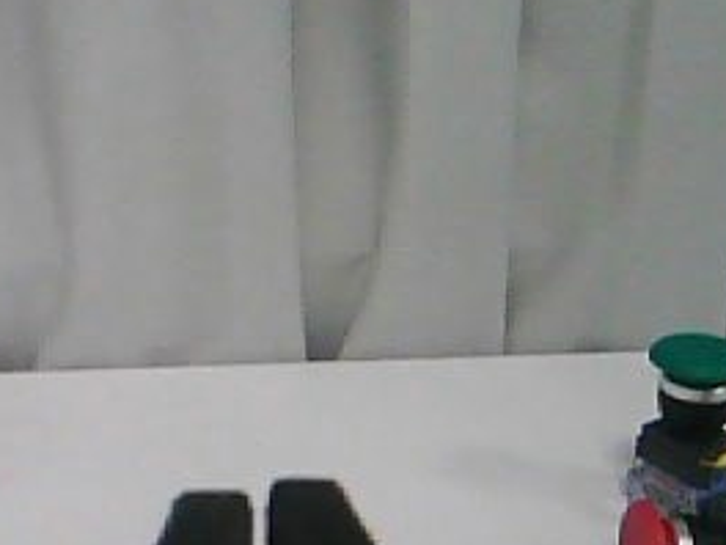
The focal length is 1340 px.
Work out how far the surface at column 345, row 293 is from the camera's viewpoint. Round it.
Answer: 71 centimeters
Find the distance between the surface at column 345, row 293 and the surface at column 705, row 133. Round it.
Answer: 20 centimeters
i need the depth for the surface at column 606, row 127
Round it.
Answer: 68 centimeters
